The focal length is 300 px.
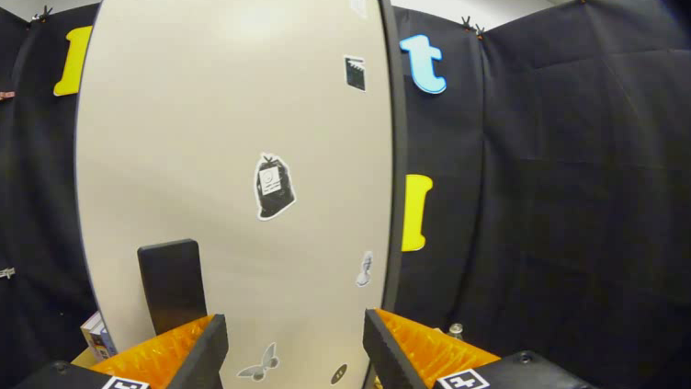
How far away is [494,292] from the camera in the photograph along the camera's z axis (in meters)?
1.08

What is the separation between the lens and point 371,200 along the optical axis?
1.171 feet

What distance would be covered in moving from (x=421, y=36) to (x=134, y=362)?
128.3 centimetres

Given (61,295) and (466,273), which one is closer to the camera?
(61,295)

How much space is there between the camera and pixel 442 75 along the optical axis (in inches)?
41.83

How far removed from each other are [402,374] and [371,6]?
0.46m

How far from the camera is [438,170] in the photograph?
1095mm

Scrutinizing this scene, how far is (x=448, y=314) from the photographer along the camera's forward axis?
1.24m

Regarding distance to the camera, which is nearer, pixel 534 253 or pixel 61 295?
pixel 61 295

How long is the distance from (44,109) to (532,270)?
1.78 m

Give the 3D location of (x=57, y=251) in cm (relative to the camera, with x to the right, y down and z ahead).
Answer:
(-86.2, 21.3, 58.7)

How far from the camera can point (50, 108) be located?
0.56m

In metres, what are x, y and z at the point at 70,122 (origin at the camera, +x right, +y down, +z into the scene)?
(-0.807, -0.250, 0.594)

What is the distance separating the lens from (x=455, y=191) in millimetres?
1128

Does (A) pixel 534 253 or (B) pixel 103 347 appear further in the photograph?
(A) pixel 534 253

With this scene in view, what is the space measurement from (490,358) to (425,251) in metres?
1.09

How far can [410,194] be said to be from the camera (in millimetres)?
1072
